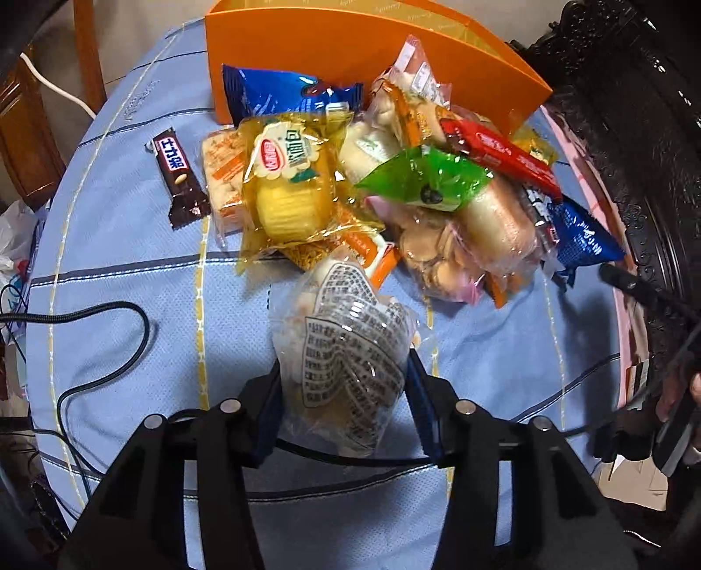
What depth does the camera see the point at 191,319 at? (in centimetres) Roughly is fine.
The point at 191,319 has a depth from the camera of 15 cm.
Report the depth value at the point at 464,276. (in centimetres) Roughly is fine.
The range from the camera to the point at 464,276 is 17 cm.
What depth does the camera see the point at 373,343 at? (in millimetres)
The camera is separated from the point at 373,343 by 98 mm.
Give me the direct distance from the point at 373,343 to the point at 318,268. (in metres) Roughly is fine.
Going straight from the point at 373,343 to the point at 318,268 covers 0.04 m.
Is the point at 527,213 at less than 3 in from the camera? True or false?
False
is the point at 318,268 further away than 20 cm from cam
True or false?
False
